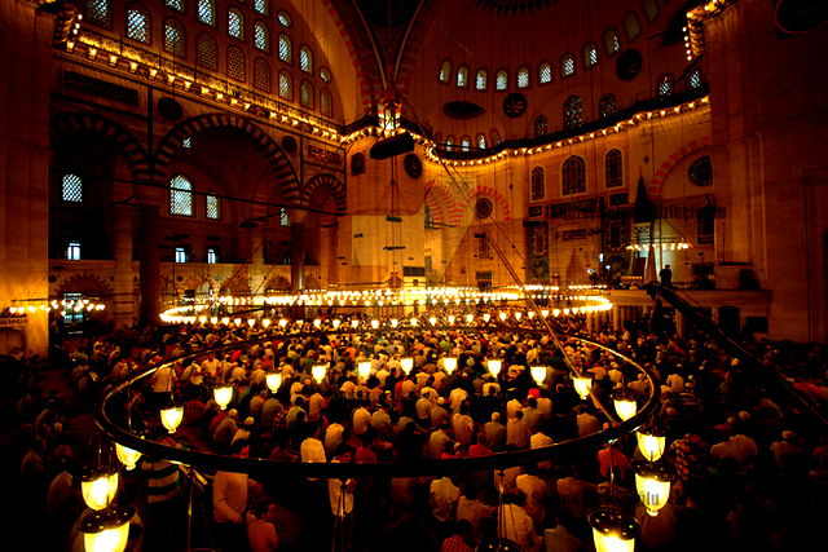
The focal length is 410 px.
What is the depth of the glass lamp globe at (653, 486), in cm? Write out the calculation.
Opposite edges: (644, 462), (655, 516)
Real size ≈ 29.3 cm
Size in pixels = √((655 - 644)² + (516 - 462)²) = 55 px
Distance from the camera = focal length × real size / size in pixels = 410 × 29.3 / 55 = 218.4 cm
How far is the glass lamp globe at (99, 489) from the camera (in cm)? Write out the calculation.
Opposite edges: (99, 473), (99, 510)
Real size ≈ 16.6 cm
Size in pixels = 510 - 473 = 37 px
Distance from the camera = focal length × real size / size in pixels = 410 × 16.6 / 37 = 183.9 cm
